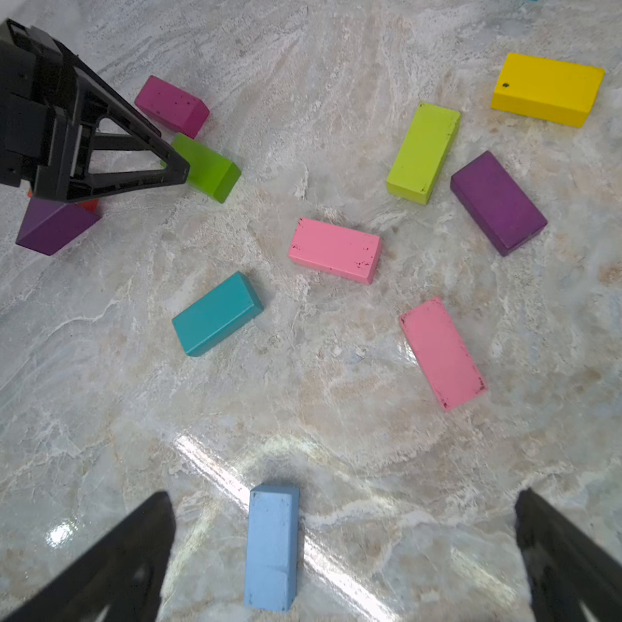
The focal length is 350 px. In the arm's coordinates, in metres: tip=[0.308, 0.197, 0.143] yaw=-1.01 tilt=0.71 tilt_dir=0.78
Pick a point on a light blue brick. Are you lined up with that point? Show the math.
Light blue brick: at (272, 547)
Going straight down, the gripper lands at: (390, 446)
Error right in the picture ≈ -0.070 m
Error up in the picture ≈ -0.054 m
Picture right, in the arm's axes = (cos(yaw), sin(yaw)) = (cos(-1.01), sin(-1.01)) = (0.532, -0.847)
Picture up, in the arm's axes = (-sin(yaw), cos(yaw)) = (0.847, 0.532)
Move = error right · picture right + error up · picture up = -0.070 · (0.532, -0.847) + (-0.054) · (0.847, 0.532) = (-0.083, 0.031) m
Goal = tip + move = (0.308, 0.197) + (-0.083, 0.031) = (0.225, 0.228) m
Distance to move = √((-0.083)² + 0.031²) = 0.089 m
Lined up (within 0.02 m)? 0.089 ≥ 0.02, so no
